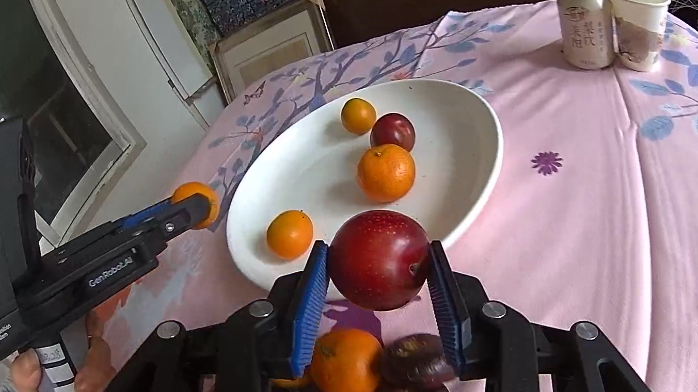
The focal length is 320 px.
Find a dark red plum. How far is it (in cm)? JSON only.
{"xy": [379, 260], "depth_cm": 11.1}
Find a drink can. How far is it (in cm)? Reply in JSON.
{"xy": [584, 26], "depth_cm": 25.3}
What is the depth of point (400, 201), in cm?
25.3
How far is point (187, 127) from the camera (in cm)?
128.7
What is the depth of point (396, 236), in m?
0.114
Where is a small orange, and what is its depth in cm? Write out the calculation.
Location: (358, 116)
Edges: (348, 131), (367, 101)
Size in the image = √((367 - 348)² + (131 - 101)²) = 36 px
Physical size ≈ 3.8 cm
Distance = focal length · physical size / size in the image = 320 · 3.8 / 36 = 33.8 cm
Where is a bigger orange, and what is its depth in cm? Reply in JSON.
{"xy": [385, 173], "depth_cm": 23.3}
